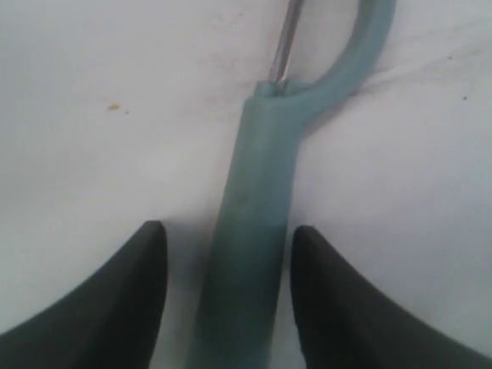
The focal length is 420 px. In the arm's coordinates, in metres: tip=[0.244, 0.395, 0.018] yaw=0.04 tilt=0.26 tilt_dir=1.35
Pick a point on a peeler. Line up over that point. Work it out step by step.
Peeler: at (258, 175)
Spot straight below the gripper: (235, 266)
Gap right in the picture ≈ 0.006 m
Gap up in the picture ≈ 0.026 m
Picture right, in the arm's axes = (cos(yaw), sin(yaw)) = (cos(0.04), sin(0.04)) = (0.999, 0.040)
Picture up, in the arm's axes = (-sin(yaw), cos(yaw)) = (-0.040, 0.999)
Move = gap right × picture right + gap up × picture up = 0.006 × (0.999, 0.040) + 0.026 × (-0.040, 0.999) = (0.005, 0.026) m
Target = tip + move = (0.244, 0.395) + (0.005, 0.026) = (0.249, 0.421) m
Length of the move = √(0.005² + 0.026²) = 0.026 m
Lined up already (within 0.02 m)? 0.026 ≥ 0.02, so no
